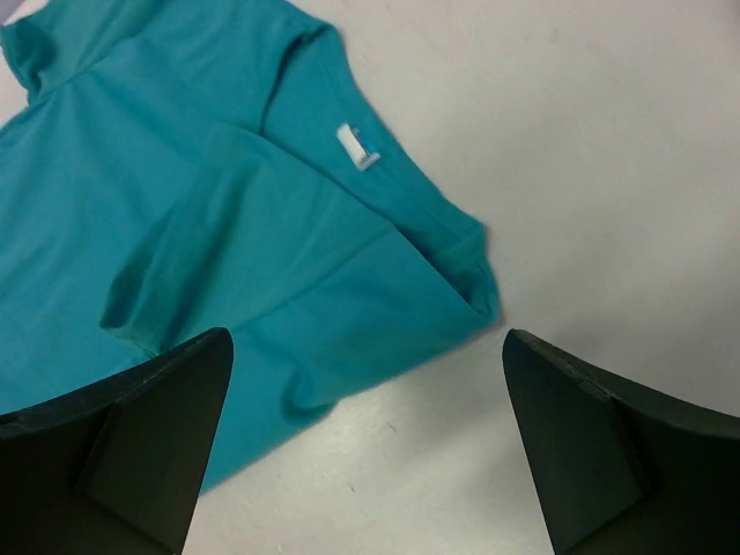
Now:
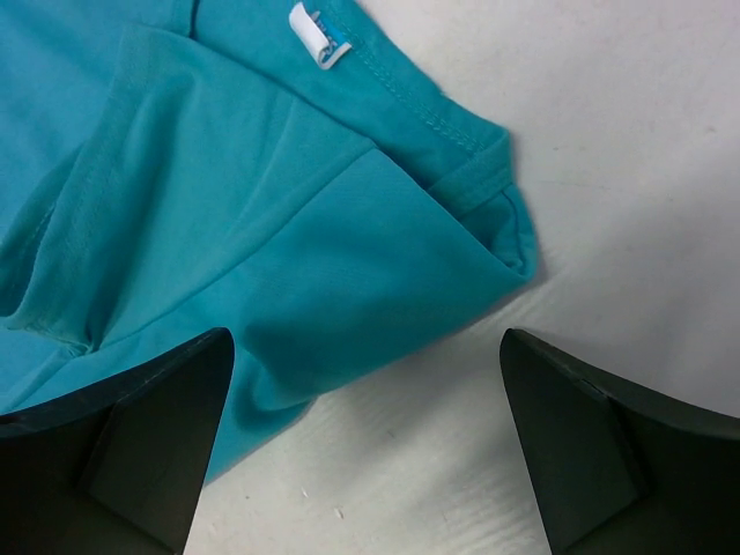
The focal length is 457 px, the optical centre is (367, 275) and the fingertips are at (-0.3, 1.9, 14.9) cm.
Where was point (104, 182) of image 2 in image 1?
[191, 234]
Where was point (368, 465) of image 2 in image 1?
[377, 453]
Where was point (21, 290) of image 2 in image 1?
[127, 309]
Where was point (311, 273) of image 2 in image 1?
[345, 311]
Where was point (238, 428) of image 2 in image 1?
[281, 420]
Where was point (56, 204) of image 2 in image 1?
[156, 248]
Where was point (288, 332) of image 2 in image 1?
[324, 351]
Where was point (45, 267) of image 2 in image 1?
[148, 294]
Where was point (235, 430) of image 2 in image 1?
[278, 422]
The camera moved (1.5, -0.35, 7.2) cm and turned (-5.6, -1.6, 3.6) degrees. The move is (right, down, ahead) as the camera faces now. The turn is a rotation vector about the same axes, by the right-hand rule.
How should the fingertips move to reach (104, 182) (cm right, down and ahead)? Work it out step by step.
Match in image 1: (191, 234)
Lens distortion: small
Without the rotation = (191, 234) rotated by (5.6, 1.6, -3.6) degrees = (200, 200)
Shift in x = 200 - 104 = 96 px
Pixels from centre = 200 - 367 = -167 px
Depth = (focal length * move right - pixels from centre * move ahead) / shift = (457 * 1.5 - (-167) * 7.2) / 96 = (685.5 - (-1202.4)) / 96 = 1887.9 / 96 = 19.7 cm
Right of the camera ~ -11.5 cm
Down from the camera ~ -4.1 cm
Offset = (right, down, depth) - fingertips = (-11.5, -4.1, 19.7) - (-0.3, 1.9, 14.9) = (-11.2, -6.0, 4.8) cm
If I closed now, would that point be between the fingertips? no
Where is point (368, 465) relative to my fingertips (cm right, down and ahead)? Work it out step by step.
Match in image 1: (377, 453)
Lens distortion: small
Without the rotation = (377, 453) rotated by (5.6, 1.6, -3.6) degrees = (399, 402)
Shift in y = 402 - 465 = -63 px
Pixels from centre = 402 - 275 = 127 px
Depth = (focal length * move down - pixels from centre * move ahead) / shift = (457 * (-0.35) - 127 * 7.2) / (-63) = (-159.95 - 914.4) / (-63) = -1074.35 / (-63) = 17.1 cm
Right of the camera = (x - centre x) * depth / focal length = (368 - 367) * 17.1 / 457 = 0.0 cm
Down from the camera = (y - centre y) * depth / focal length = (465 - 275) * 17.1 / 457 = 7.1 cm
Offset = (right, down, depth) - fingertips = (0.0, 7.1, 17.1) - (-0.3, 1.9, 14.9) = (0.3, 5.2, 2.2) cm
If I closed now, would that point be between the fingertips? no
